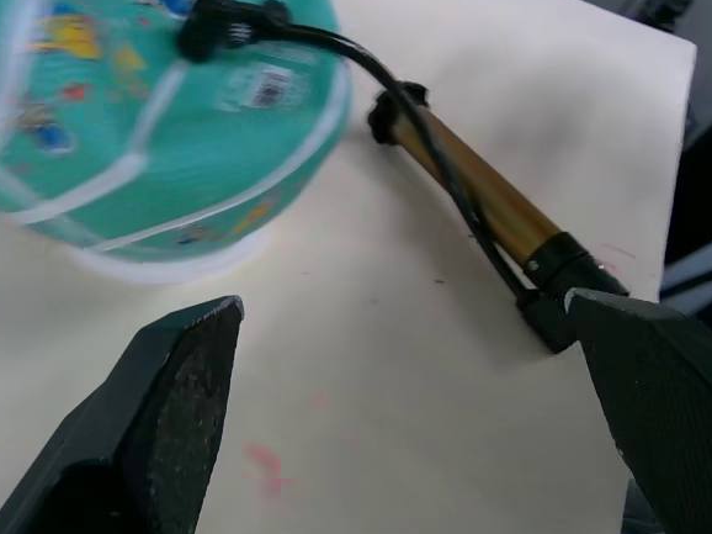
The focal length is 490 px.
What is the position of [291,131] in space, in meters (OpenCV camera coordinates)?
(-0.023, -0.048, 0.172)

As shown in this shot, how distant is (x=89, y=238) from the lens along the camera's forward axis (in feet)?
0.484

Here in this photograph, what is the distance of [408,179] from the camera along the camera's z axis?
294 mm

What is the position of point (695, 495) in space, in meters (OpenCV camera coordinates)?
(0.047, 0.031, 0.065)

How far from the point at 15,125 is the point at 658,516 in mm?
162

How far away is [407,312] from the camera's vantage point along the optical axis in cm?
23.1

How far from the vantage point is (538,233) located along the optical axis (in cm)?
24.1

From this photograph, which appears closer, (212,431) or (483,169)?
(212,431)

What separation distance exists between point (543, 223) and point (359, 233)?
0.311 feet

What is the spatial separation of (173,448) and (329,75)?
0.522 feet

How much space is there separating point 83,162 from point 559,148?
0.323 metres

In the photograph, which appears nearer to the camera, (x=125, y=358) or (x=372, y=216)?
(x=125, y=358)

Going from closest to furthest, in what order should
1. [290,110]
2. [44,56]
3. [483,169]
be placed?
[44,56], [290,110], [483,169]

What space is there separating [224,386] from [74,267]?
15.1 cm

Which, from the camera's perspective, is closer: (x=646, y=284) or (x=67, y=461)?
(x=67, y=461)

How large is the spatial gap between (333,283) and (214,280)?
55mm

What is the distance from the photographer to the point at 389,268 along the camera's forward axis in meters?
0.248

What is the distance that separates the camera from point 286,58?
0.588 feet

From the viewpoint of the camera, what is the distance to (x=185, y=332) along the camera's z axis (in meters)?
0.074

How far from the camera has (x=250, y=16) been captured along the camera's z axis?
0.526 feet

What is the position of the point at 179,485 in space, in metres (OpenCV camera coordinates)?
(-0.025, 0.031, 0.068)

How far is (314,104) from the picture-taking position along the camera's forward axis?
183 mm

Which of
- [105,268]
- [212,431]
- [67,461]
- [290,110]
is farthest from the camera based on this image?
[105,268]
